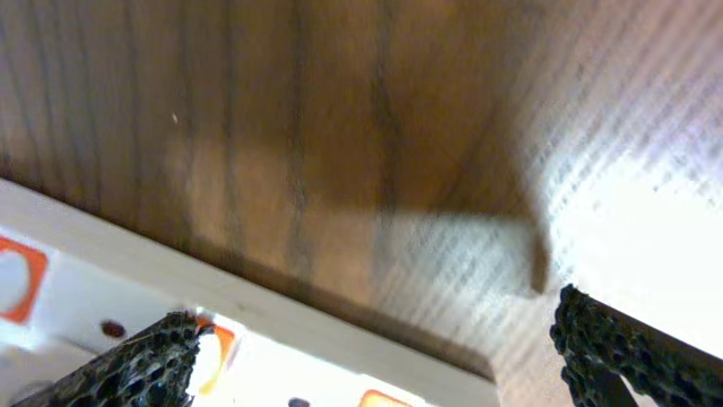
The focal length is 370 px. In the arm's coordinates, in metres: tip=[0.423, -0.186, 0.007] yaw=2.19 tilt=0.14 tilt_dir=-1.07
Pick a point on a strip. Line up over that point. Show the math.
Strip: at (282, 351)
Spot straight below the gripper: (365, 298)
Error right in the picture ≈ -0.020 m
Error up in the picture ≈ -0.005 m
Picture right, in the arm's axes = (cos(yaw), sin(yaw)) = (cos(2.19), sin(2.19)) = (-0.580, 0.814)
Picture up, in the arm's axes = (-sin(yaw), cos(yaw)) = (-0.814, -0.580)
Move = error right × picture right + error up × picture up = -0.020 × (-0.580, 0.814) + (-0.005) × (-0.814, -0.580) = (0.016, -0.013) m
New position = tip + move = (0.423, -0.186) + (0.016, -0.013) = (0.439, -0.199) m
Length of the move = √(0.016² + (-0.013)²) = 0.021 m
Lined up before moving (within 0.02 m)? 0.021 ≥ 0.02, so no
